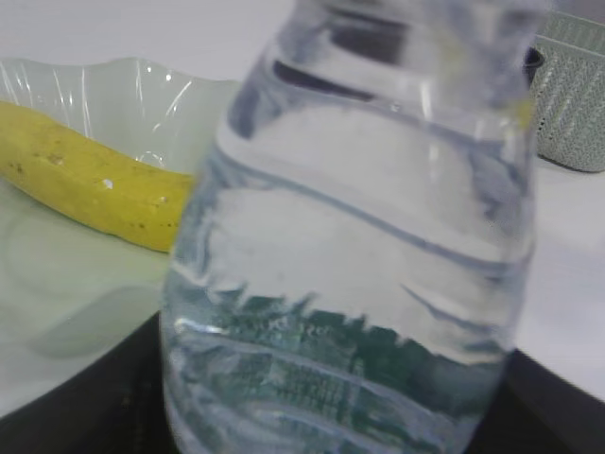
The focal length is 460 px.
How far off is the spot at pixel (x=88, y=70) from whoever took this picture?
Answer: 295 millimetres
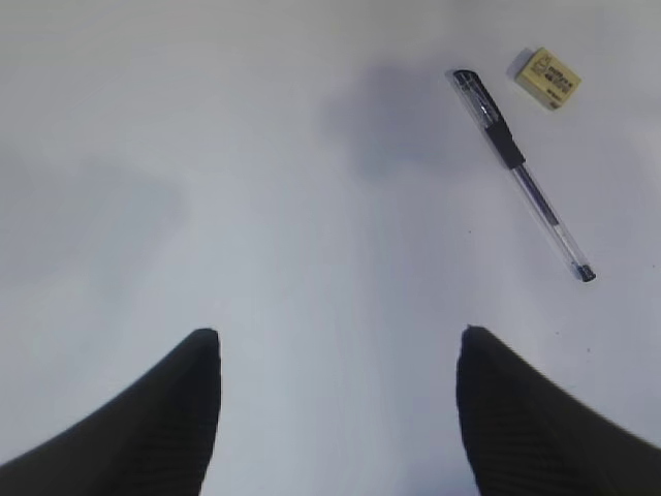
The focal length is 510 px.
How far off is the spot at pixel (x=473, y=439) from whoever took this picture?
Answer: 109 millimetres
